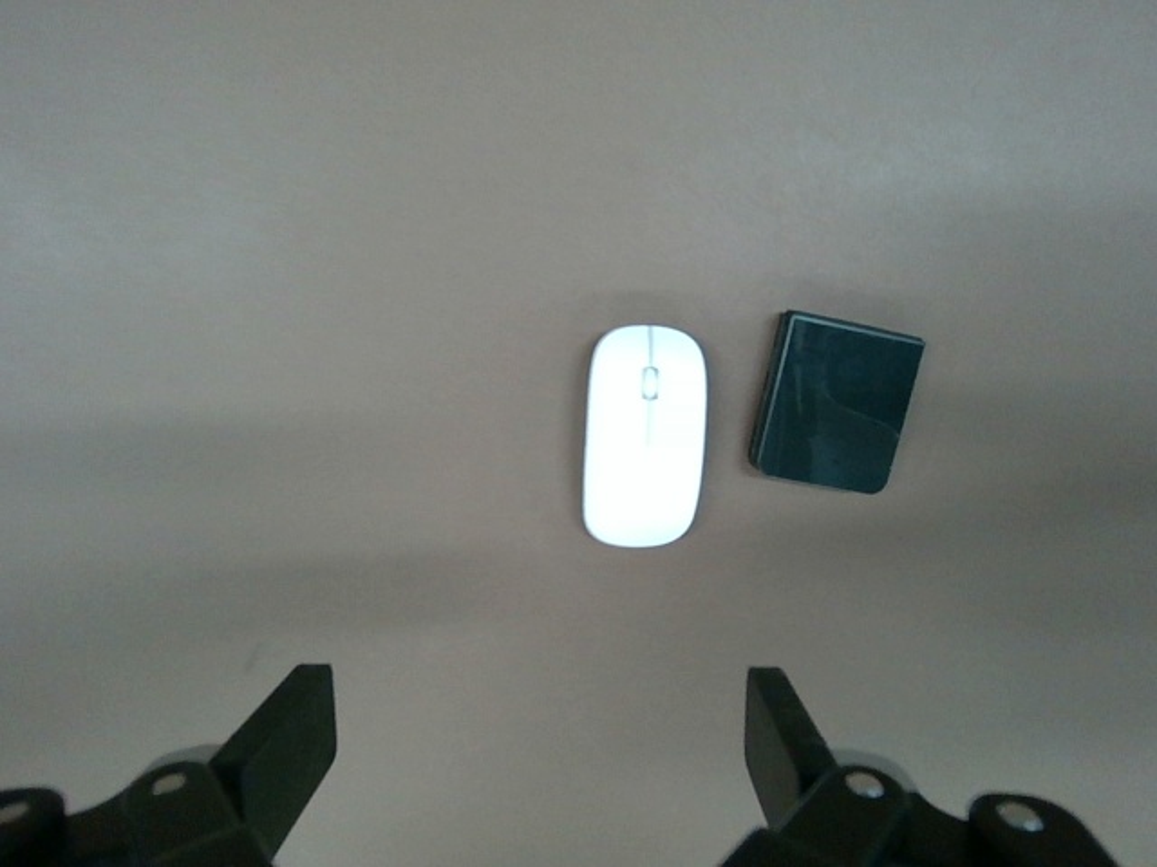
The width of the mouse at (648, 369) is 5.7 centimetres.
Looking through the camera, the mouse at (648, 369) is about 33.4 centimetres away.
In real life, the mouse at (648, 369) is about 10.9 centimetres long.
